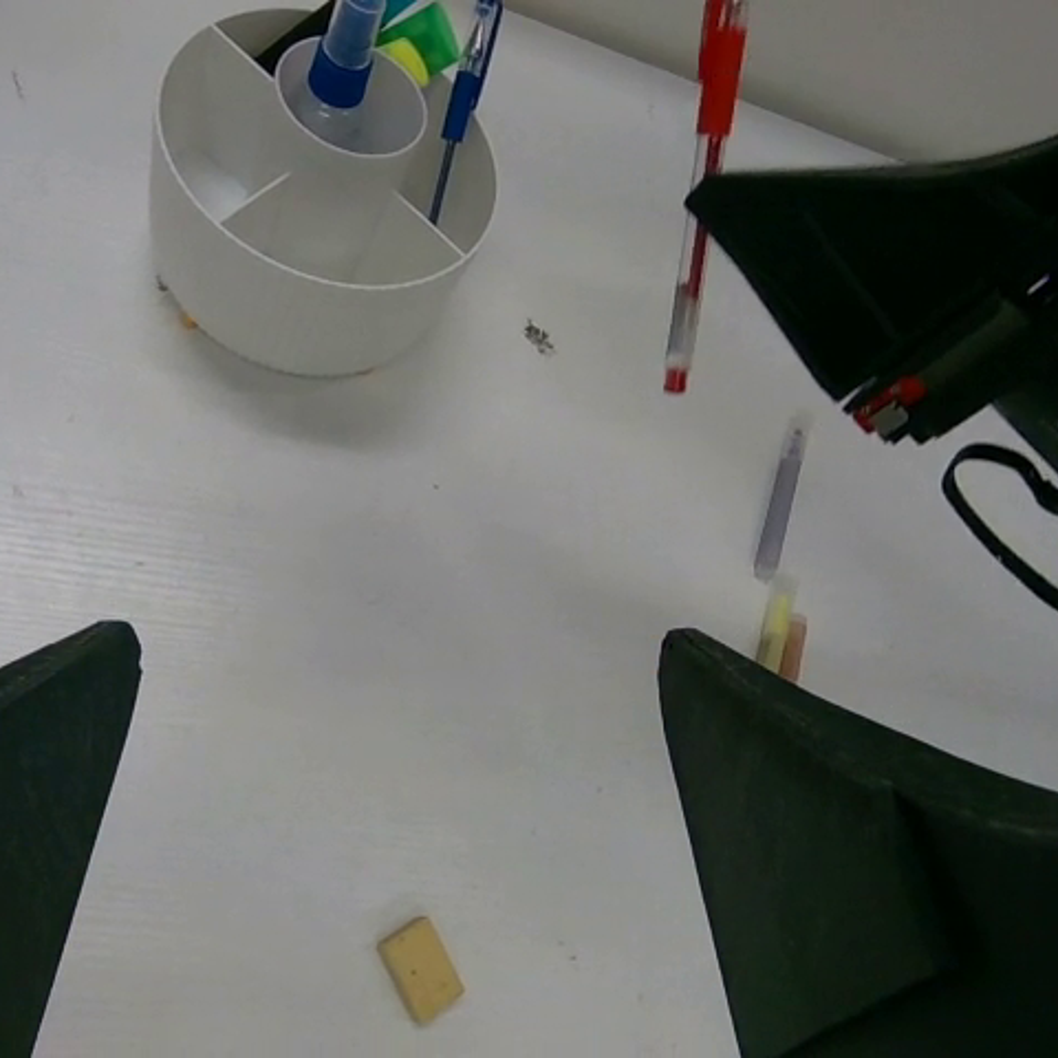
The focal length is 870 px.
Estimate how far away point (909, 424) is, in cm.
22.9
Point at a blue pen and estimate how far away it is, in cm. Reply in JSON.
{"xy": [481, 45], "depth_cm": 37.3}
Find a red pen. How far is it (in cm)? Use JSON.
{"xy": [715, 104], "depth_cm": 25.2}
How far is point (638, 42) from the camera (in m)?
0.596
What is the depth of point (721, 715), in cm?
11.7
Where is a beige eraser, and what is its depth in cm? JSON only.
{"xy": [417, 959], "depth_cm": 33.6}
